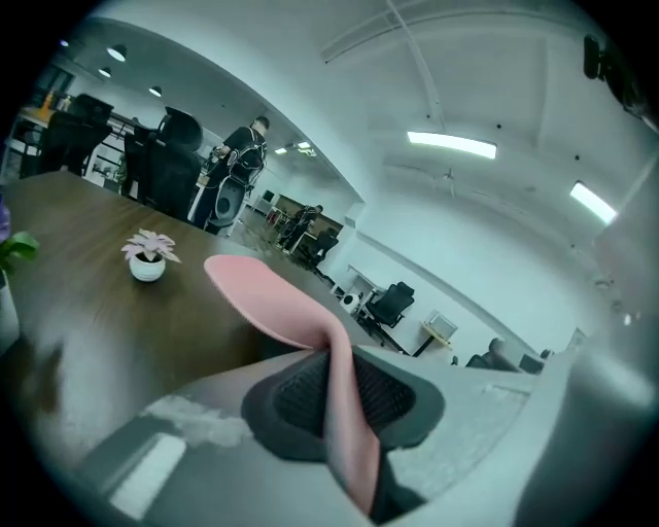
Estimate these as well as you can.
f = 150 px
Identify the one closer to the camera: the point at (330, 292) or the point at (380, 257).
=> the point at (330, 292)
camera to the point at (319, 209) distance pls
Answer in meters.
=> 3.63 metres
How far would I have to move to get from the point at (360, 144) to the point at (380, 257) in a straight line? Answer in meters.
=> 2.30 metres
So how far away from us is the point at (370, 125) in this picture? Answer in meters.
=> 2.34 metres
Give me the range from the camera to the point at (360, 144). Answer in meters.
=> 2.51 metres
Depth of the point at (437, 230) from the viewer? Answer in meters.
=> 2.48 metres
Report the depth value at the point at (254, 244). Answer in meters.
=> 2.93 metres
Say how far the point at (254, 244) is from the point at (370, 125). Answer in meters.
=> 3.29 metres
